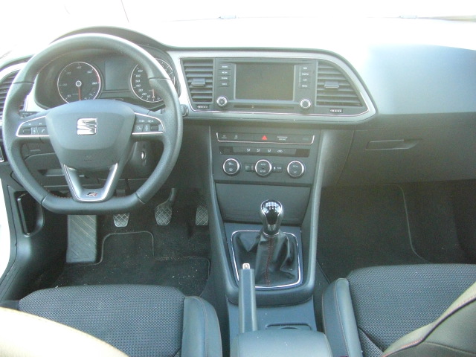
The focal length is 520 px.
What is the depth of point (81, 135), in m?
1.042
